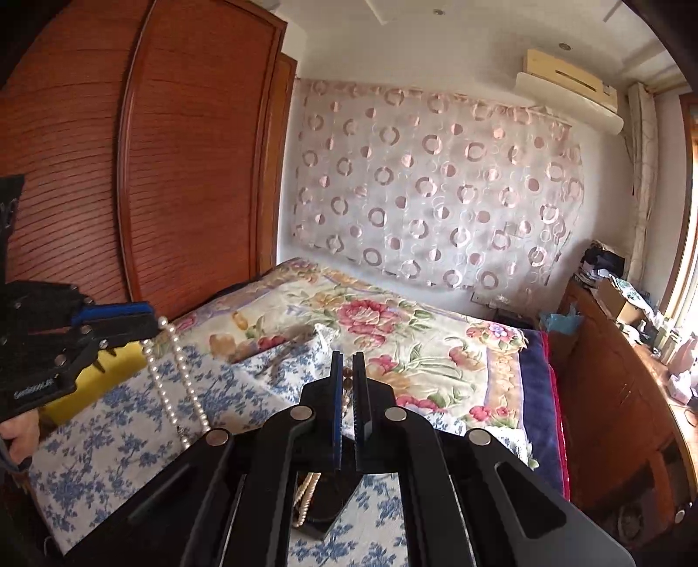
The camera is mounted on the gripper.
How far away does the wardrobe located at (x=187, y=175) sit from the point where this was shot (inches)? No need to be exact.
32 inches

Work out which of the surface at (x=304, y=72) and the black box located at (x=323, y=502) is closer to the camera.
the black box located at (x=323, y=502)

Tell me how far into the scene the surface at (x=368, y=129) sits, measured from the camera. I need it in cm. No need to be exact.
175 centimeters

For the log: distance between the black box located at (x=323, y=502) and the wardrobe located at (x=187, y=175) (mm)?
1074 millimeters

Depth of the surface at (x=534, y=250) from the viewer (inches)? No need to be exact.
63 inches

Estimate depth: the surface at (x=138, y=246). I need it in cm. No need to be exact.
72 centimeters

